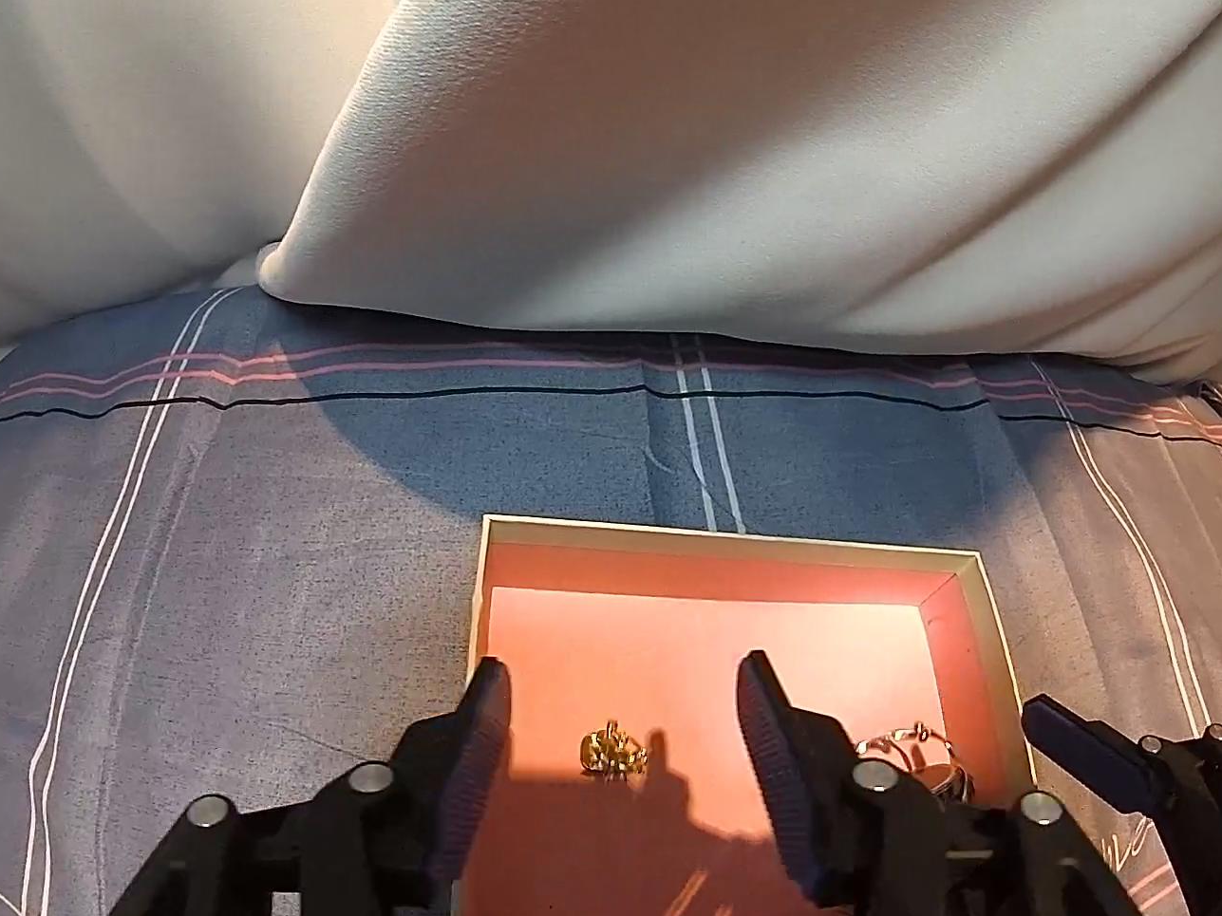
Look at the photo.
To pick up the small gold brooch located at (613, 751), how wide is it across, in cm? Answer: 2.4 cm
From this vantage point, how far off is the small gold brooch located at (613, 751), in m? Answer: 0.194 m
